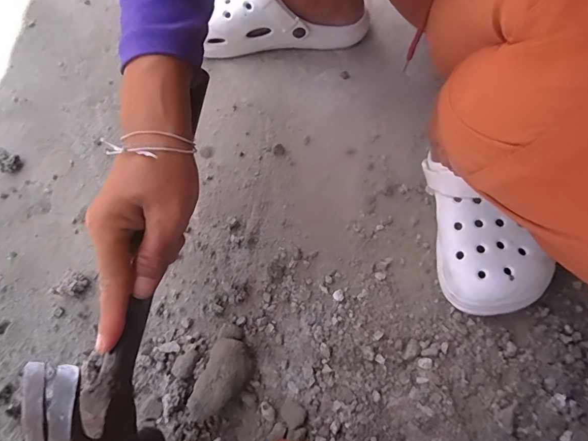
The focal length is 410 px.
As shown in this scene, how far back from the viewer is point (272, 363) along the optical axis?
0.361m

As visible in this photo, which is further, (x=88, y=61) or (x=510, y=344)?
(x=88, y=61)

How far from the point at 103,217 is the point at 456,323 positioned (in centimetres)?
31.5

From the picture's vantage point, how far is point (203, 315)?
1.234ft

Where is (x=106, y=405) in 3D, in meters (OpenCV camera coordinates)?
(-0.111, 0.110, 0.246)

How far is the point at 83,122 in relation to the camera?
46.7 centimetres

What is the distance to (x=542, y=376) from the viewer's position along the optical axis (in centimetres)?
34.7

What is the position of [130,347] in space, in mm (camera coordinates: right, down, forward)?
(-108, 84, 273)

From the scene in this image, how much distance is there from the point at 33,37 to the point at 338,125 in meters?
0.408

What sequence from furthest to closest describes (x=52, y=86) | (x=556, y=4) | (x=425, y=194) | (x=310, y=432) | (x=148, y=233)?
(x=52, y=86) → (x=425, y=194) → (x=310, y=432) → (x=148, y=233) → (x=556, y=4)

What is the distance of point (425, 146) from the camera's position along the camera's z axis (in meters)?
0.462

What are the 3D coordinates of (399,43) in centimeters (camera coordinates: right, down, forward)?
(14.2, -23.6, 53.4)

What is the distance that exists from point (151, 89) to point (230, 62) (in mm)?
250

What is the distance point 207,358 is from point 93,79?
0.361 metres

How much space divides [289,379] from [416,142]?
0.292 m

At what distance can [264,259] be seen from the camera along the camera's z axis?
40.2 cm

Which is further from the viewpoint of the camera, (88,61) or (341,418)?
(88,61)

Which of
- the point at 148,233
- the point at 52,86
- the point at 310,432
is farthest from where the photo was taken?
the point at 52,86

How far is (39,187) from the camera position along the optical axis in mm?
431

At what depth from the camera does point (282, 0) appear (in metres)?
0.452

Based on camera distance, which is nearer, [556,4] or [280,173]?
[556,4]

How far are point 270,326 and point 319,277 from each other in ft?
0.219

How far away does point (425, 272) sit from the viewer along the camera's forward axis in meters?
0.405
